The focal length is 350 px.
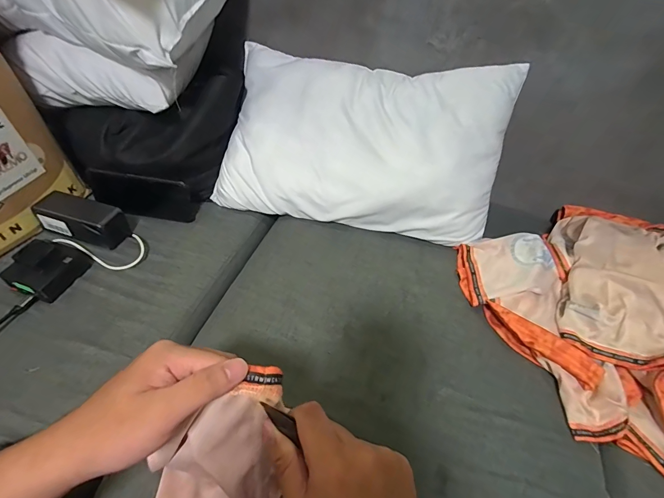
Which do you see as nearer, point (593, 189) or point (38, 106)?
point (38, 106)

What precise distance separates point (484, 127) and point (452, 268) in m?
0.238

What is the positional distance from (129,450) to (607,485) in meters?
0.518

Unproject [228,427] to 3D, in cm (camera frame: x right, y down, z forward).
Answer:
(-7.6, 13.1, 25.6)

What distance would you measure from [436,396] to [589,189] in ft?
1.758

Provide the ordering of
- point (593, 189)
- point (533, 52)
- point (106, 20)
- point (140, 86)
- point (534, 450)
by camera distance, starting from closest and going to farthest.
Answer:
point (534, 450)
point (106, 20)
point (140, 86)
point (533, 52)
point (593, 189)

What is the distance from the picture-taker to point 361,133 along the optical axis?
0.579 m

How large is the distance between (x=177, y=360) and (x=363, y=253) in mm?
385

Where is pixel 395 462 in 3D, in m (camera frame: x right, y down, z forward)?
(0.043, 0.145, 0.238)

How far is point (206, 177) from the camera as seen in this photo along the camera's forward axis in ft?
2.080

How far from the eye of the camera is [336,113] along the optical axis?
582 mm

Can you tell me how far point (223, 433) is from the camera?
0.258 m

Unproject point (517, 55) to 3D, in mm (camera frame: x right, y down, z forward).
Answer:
(311, -324, 587)

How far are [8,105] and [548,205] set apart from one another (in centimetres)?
93.2

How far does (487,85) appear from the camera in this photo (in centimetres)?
57.0

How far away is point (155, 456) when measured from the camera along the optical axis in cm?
29.8

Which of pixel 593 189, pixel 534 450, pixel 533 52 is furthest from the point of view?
pixel 593 189

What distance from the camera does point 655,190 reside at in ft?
2.151

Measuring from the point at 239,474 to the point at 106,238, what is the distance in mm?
452

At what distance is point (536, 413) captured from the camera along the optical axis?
1.444 ft

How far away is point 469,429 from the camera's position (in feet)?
1.394

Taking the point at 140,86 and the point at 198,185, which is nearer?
the point at 140,86

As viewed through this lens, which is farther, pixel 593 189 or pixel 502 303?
pixel 593 189
